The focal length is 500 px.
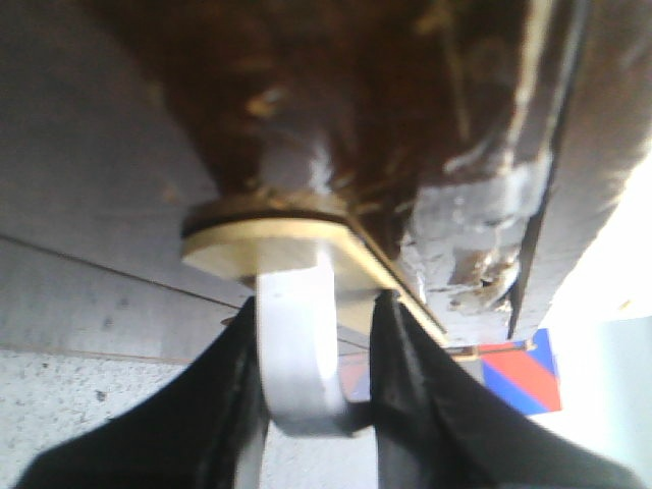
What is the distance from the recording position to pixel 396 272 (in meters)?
0.115

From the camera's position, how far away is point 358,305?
131 mm

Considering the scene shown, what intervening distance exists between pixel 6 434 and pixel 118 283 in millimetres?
133

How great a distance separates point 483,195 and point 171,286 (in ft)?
0.250

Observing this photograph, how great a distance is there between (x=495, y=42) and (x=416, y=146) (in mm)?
18

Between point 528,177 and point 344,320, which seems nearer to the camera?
point 528,177

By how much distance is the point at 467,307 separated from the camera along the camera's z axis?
0.174 meters

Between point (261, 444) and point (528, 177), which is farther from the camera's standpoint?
point (261, 444)

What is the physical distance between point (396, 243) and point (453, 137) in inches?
1.53

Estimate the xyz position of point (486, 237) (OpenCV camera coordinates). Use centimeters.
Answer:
(3.1, 0.3, 9.8)

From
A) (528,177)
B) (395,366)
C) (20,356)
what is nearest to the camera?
(528,177)

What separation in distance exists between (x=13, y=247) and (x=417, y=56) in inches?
3.06

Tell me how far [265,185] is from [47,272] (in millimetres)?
61

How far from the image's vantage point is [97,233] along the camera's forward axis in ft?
0.275

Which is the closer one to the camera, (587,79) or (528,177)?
(587,79)

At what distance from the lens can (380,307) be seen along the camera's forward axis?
115mm

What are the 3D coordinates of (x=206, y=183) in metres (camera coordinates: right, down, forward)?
(-0.017, -0.005, 0.069)

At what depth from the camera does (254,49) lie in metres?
0.046

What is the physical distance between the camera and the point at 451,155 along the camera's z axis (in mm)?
66

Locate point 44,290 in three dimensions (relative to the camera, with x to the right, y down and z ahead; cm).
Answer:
(-6.6, 1.6, 11.7)

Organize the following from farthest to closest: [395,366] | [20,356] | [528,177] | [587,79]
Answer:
[20,356], [395,366], [528,177], [587,79]

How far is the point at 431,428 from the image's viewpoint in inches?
3.14

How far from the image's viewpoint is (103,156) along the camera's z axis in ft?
0.200
